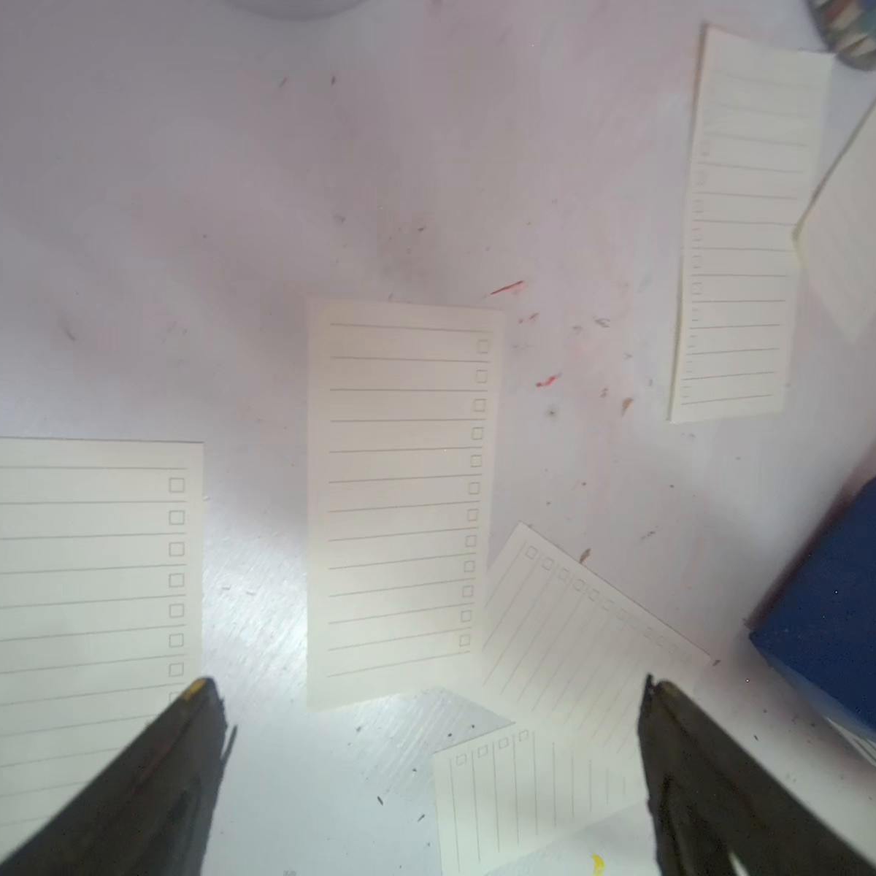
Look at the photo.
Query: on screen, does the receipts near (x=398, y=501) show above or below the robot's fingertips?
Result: Above.
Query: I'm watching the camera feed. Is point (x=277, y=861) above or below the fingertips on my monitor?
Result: Below.
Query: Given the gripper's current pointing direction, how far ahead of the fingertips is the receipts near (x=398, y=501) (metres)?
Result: 0.087 m.
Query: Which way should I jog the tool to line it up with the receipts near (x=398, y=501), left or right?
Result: Left.
